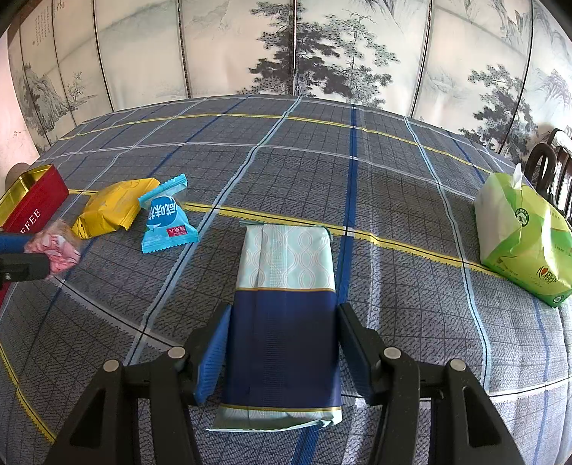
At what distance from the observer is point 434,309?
0.121 metres

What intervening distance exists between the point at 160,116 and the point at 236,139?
0.240 metres

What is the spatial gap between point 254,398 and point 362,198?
169 millimetres

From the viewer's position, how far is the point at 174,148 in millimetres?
259

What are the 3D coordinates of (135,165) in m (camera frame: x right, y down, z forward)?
(-0.187, -0.087, 0.239)

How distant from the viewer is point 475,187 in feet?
0.740

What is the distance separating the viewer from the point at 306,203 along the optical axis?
18.5 centimetres

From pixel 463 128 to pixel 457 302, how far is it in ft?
3.334

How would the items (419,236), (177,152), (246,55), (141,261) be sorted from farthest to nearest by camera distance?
(246,55), (177,152), (419,236), (141,261)

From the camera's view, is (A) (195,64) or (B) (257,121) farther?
(A) (195,64)

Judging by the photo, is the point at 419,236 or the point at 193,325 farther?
the point at 419,236

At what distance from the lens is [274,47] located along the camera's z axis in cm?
66.1

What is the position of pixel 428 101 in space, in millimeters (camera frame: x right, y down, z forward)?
(576, -540, 710)

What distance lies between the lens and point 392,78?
68.3cm

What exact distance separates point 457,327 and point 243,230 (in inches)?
6.38

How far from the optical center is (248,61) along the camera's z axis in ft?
2.373

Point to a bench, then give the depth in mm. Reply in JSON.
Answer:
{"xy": [364, 173], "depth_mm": 220}

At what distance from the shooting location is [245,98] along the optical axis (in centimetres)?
40.6
